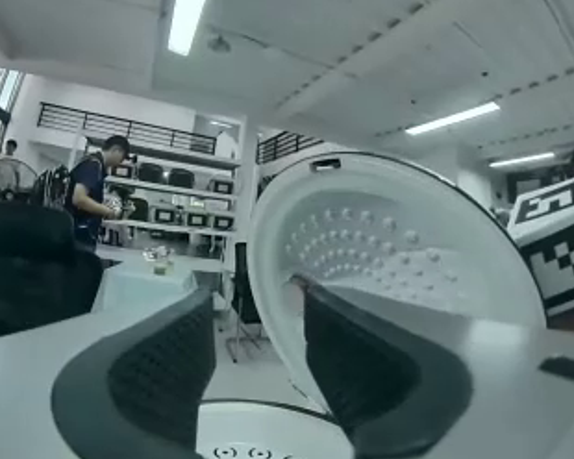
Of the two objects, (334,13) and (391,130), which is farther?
(391,130)

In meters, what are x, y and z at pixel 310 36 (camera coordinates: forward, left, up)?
(2.062, -0.238, 1.675)

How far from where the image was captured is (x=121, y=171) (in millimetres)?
2583

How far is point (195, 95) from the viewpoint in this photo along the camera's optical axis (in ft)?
10.42

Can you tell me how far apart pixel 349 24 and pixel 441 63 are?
1128 millimetres

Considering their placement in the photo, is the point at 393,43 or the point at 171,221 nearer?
the point at 393,43

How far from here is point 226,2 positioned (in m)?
1.65

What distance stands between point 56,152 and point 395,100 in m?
6.07

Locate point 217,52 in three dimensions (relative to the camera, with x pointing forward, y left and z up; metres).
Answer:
(2.362, 0.690, 1.756)

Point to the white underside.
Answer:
(411, 248)

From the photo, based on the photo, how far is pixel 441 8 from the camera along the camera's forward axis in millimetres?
1467

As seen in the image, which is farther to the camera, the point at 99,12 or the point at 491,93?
the point at 491,93

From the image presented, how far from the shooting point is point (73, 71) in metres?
2.38

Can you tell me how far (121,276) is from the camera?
1.95 metres

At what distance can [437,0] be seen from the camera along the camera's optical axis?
1.46m

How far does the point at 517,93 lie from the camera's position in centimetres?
261.6

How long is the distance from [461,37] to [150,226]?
3.52 meters

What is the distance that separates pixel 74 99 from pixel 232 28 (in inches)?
166.85
